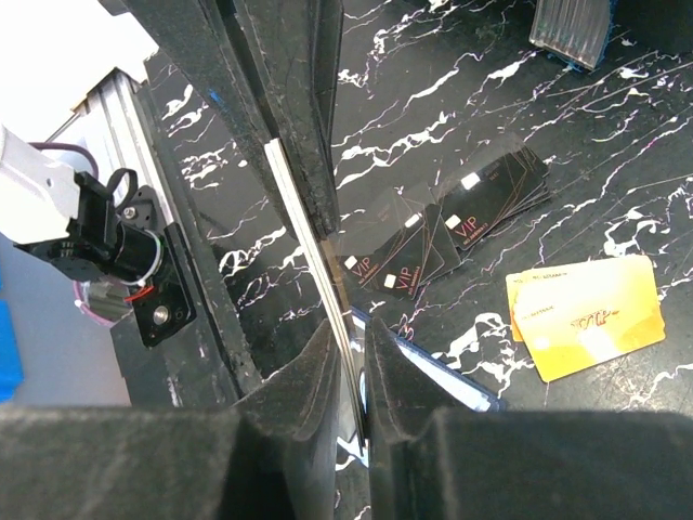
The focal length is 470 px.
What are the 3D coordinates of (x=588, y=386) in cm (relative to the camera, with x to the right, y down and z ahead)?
(17.3, 9.0, 32.8)

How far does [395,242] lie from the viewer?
0.420 m

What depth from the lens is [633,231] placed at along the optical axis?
344 mm

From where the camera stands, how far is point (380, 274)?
420mm

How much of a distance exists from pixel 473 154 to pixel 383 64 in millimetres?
152

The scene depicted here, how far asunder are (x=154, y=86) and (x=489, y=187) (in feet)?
1.616

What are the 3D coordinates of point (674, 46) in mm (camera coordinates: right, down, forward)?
(258, -168, 360)

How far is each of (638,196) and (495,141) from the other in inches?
4.82

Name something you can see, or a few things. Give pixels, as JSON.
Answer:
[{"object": "card holder", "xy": [441, 374]}]

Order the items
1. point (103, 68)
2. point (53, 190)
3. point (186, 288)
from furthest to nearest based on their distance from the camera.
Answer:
point (103, 68) > point (186, 288) > point (53, 190)

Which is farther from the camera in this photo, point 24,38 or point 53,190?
point 24,38

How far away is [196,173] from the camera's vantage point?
0.561 meters

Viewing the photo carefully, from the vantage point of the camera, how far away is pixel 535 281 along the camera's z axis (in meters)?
0.359

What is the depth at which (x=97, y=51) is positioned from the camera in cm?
65.0

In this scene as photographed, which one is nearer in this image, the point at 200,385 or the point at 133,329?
the point at 200,385

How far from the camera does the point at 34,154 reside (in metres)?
0.368

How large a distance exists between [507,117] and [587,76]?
0.072m

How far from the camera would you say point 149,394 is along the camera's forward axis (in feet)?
1.618
